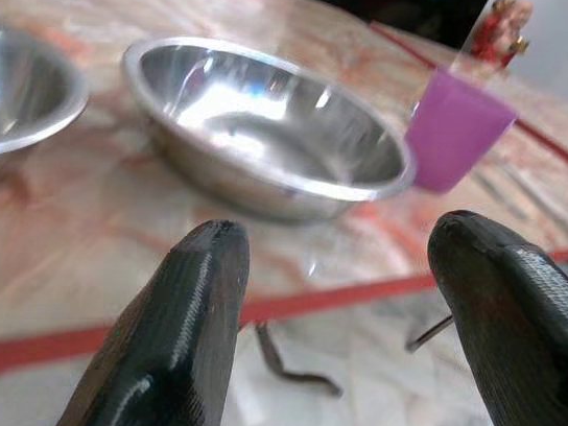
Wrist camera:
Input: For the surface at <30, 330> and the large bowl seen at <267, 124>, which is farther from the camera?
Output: large bowl seen at <267, 124>
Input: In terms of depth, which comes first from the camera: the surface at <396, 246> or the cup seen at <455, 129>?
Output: surface at <396, 246>
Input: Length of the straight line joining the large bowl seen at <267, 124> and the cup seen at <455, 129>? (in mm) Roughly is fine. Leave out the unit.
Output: 133
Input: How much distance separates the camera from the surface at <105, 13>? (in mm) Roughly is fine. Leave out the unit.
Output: 389
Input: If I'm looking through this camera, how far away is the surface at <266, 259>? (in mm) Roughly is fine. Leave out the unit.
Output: 193
